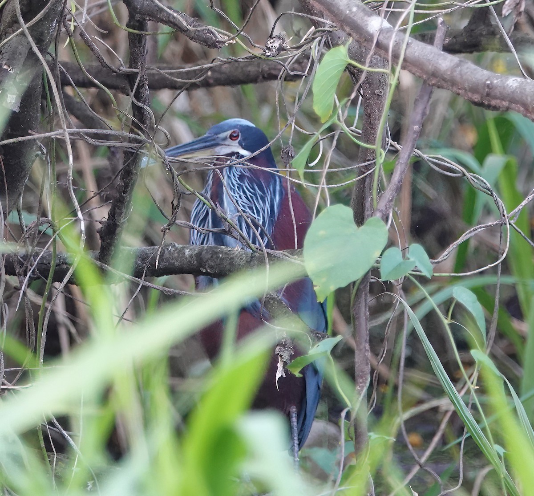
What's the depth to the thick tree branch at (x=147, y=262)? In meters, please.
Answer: Depth: 1.009 meters.
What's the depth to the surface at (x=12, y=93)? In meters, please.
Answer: Depth: 0.902 meters.
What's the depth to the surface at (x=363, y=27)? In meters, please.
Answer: Depth: 0.808 meters.
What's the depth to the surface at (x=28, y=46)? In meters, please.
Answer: Depth: 0.906 meters.
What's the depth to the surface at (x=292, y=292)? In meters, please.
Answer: Depth: 1.290 meters.
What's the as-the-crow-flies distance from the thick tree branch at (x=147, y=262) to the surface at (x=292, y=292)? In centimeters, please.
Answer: Approximately 33.2 centimeters.
